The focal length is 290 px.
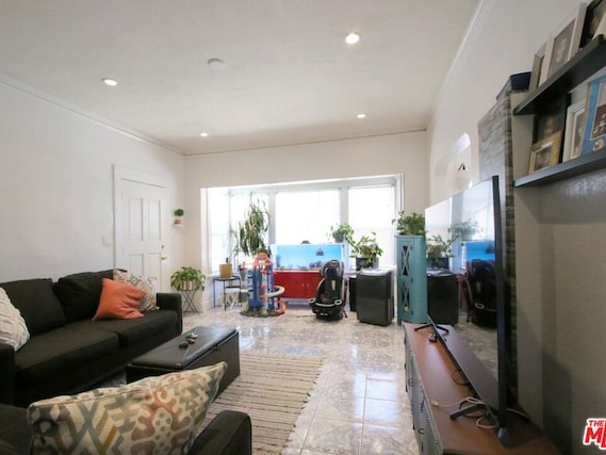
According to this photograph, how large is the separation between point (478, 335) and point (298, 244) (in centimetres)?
454

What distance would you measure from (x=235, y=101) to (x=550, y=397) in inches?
139

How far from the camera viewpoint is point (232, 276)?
5.49 metres

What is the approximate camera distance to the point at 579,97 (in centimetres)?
110

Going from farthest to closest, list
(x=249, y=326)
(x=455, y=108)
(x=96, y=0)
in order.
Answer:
(x=249, y=326)
(x=455, y=108)
(x=96, y=0)

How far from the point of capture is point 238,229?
19.7 feet

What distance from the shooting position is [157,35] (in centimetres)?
219

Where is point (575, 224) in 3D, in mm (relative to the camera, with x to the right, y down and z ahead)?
(1072, -12, 1187)

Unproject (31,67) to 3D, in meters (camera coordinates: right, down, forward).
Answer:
(-2.42, -1.42, 2.52)

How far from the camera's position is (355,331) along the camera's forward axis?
3.87 meters

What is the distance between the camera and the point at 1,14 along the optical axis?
1.91 metres

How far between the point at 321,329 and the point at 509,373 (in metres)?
2.82

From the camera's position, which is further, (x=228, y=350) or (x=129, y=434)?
(x=228, y=350)

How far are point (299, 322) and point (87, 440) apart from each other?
3.83 meters

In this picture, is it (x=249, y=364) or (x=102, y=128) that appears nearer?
(x=249, y=364)

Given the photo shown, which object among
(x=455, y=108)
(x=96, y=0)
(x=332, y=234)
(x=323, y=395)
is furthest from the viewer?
(x=332, y=234)

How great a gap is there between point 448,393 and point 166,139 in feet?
15.7

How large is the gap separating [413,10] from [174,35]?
1.76 m

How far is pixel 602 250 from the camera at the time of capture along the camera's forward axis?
41.9 inches

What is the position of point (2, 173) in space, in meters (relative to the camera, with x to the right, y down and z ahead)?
(-2.82, -0.51, 2.64)

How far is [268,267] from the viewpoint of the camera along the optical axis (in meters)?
4.79

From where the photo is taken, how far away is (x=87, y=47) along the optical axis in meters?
2.28

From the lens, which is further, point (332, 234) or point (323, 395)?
point (332, 234)
